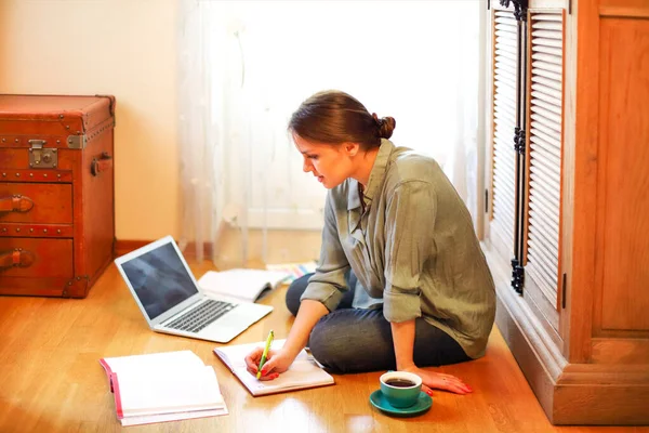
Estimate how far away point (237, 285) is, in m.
3.20
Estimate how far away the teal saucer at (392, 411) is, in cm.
224.4
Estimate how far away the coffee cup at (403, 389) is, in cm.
223.2
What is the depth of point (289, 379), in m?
2.44
